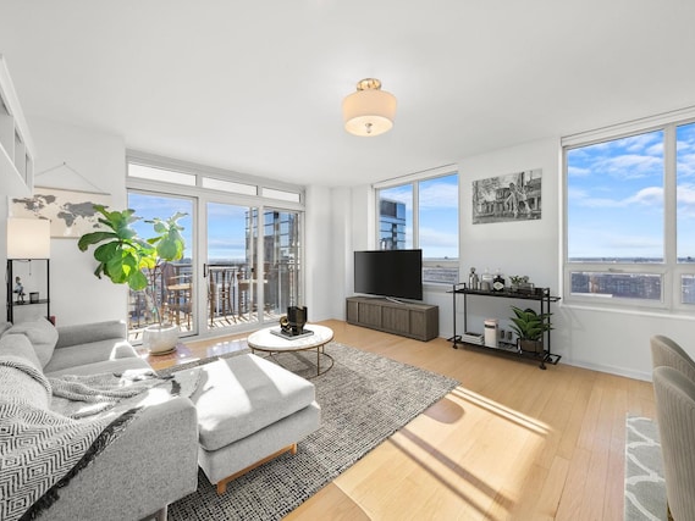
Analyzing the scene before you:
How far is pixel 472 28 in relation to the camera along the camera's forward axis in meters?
1.82

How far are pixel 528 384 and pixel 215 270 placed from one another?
166 inches

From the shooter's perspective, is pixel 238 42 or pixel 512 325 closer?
pixel 238 42

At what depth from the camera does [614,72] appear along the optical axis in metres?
2.30

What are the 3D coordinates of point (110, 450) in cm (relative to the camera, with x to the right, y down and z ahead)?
(-78, 63, 96)

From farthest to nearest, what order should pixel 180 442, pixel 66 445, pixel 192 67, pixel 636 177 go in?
1. pixel 636 177
2. pixel 192 67
3. pixel 180 442
4. pixel 66 445

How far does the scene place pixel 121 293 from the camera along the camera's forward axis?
333 centimetres

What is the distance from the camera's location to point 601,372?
10.5ft

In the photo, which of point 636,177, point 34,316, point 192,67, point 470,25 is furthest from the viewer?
point 636,177

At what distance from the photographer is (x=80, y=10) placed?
62.5 inches

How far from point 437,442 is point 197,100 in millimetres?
3278

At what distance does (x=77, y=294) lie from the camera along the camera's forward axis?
121 inches

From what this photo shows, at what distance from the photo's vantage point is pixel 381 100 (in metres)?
2.11

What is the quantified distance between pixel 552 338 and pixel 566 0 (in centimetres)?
322

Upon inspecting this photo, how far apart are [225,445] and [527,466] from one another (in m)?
1.73

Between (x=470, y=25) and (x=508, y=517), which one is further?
(x=470, y=25)

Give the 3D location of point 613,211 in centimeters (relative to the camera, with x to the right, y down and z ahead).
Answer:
(288, -53, 336)

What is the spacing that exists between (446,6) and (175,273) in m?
4.29

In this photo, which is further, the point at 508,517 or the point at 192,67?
the point at 192,67

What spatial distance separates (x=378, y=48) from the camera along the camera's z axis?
1.95 meters

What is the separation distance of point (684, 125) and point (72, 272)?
629cm

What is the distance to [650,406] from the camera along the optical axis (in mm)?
2499

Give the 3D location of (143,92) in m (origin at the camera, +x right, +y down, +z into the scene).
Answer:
(-1.68, -1.38, 2.39)
